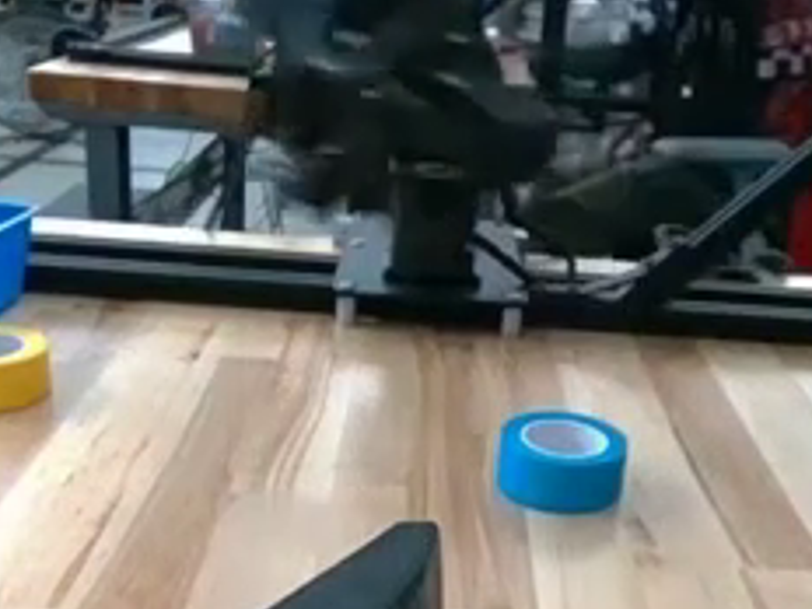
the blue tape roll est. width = 6 centimetres
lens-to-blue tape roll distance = 52 centimetres
